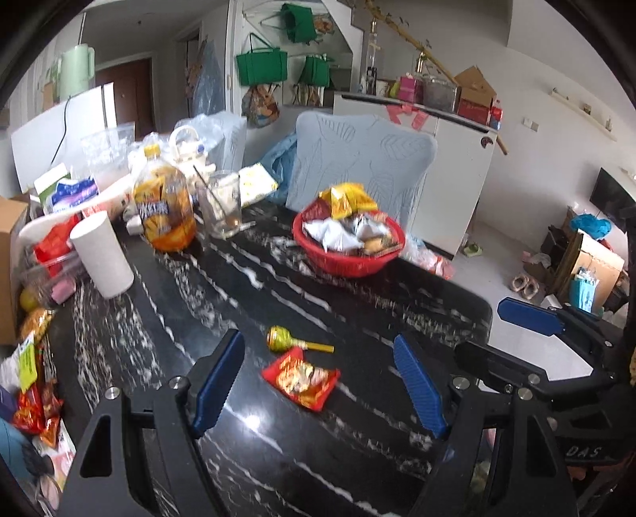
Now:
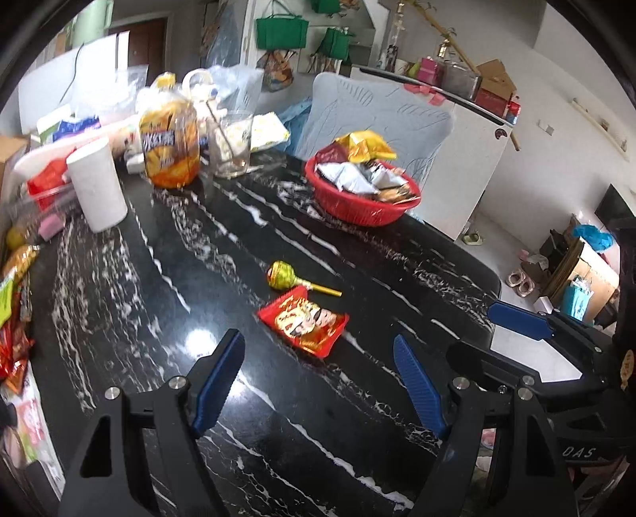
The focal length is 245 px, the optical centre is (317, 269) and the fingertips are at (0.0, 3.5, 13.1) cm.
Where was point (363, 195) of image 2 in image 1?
[348, 251]
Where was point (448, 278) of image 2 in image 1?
[436, 316]
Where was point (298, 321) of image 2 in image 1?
[295, 381]
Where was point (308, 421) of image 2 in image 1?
[310, 460]
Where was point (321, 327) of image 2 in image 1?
[315, 384]
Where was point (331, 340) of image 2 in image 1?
[325, 394]
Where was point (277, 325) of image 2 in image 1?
[279, 384]
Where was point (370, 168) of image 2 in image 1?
[353, 220]
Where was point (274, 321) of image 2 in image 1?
[276, 381]
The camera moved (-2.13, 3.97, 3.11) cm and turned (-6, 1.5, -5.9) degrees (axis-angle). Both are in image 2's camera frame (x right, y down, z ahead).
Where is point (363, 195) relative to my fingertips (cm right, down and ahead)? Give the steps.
Match in image 1: (348, 251)
Lens distortion: too large to triangulate
Depth by eye ≈ 30.7 cm
Right of the camera ≈ 6.1 cm
Down from the camera ≈ -9.7 cm
Offset = (right, down, depth) - fingertips = (6.1, -9.7, 30.7) - (0.0, 3.5, 13.1) = (6.1, -13.2, 17.6) cm
Between the fingers? no
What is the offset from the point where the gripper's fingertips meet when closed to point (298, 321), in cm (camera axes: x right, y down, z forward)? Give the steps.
Match in image 1: (295, 381)
Lens distortion: too large to triangulate
Depth by eye ≈ 20.6 cm
Right of the camera = (x - centre x) * depth / focal length = (298 - 317) * 20.6 / 245 = -1.6 cm
Down from the camera = (y - centre y) * depth / focal length = (321 - 269) * 20.6 / 245 = 4.4 cm
Offset = (right, down, depth) - fingertips = (-1.6, 4.4, 20.6) - (0.0, 3.5, 13.1) = (-1.6, 0.9, 7.5) cm
Between the fingers? no
